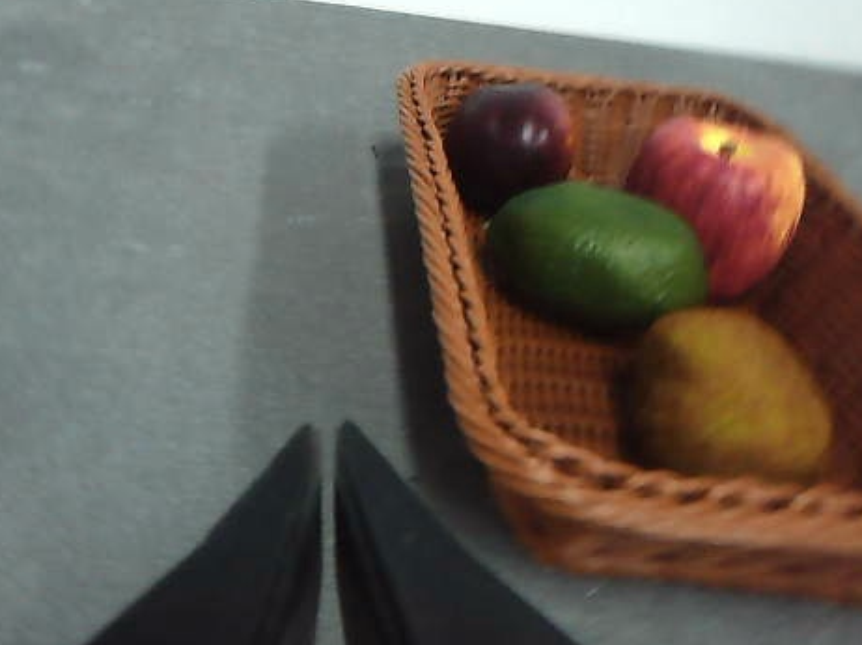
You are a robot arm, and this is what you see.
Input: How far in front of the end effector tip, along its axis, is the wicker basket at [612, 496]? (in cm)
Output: 6.4
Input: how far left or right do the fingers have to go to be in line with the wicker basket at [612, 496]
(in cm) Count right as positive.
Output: 6.7
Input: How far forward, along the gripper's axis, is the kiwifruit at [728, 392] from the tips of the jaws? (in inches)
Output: 4.7
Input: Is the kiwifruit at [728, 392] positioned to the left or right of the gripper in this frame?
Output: right
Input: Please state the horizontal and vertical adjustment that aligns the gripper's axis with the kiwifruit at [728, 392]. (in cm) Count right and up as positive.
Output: [11.9, -6.0]
